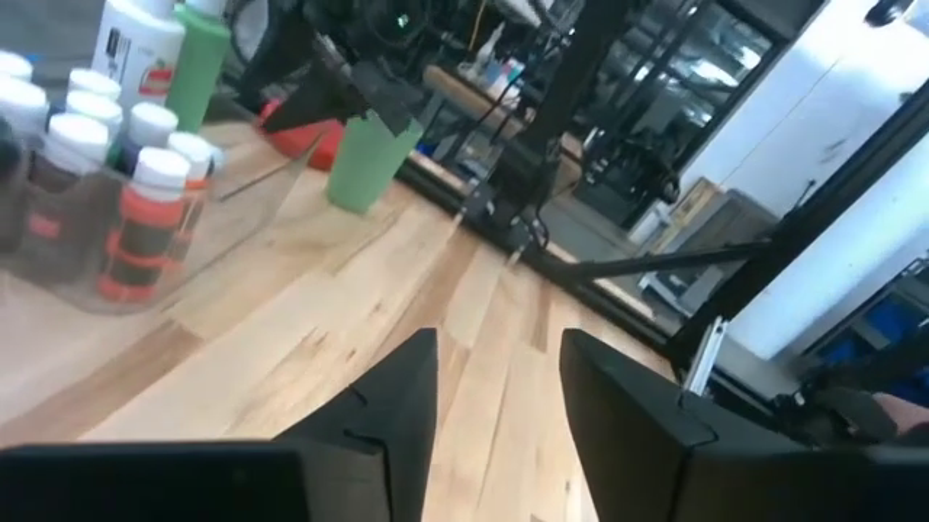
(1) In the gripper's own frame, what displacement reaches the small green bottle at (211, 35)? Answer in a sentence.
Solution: Using the gripper's own axes, the move from the fingertips to the small green bottle at (211, 35) is 22.6cm left, 10.4cm up and 33.4cm forward.
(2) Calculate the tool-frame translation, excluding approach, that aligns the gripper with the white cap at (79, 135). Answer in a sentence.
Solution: The sideways and vertical offset from the gripper's axis to the white cap at (79, 135) is 21.8cm left and 3.6cm up.
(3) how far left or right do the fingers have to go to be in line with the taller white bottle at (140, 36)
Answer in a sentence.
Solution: The off-center distance of the taller white bottle at (140, 36) from the gripper centerline is 24.4cm left.
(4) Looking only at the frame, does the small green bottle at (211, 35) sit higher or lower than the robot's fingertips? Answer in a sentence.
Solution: The small green bottle at (211, 35) is higher in the frame.
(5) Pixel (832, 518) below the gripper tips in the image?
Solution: Yes.
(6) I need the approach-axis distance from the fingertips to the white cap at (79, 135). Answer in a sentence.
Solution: Along where the gripper points, the separation between its tips and the white cap at (79, 135) is 16.0cm.
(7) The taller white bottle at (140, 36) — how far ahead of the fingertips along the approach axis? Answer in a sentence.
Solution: The taller white bottle at (140, 36) lies ahead of the gripper tips, along the gripper axis, by 26.9cm.
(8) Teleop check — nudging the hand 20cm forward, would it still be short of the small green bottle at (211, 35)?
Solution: Yes.
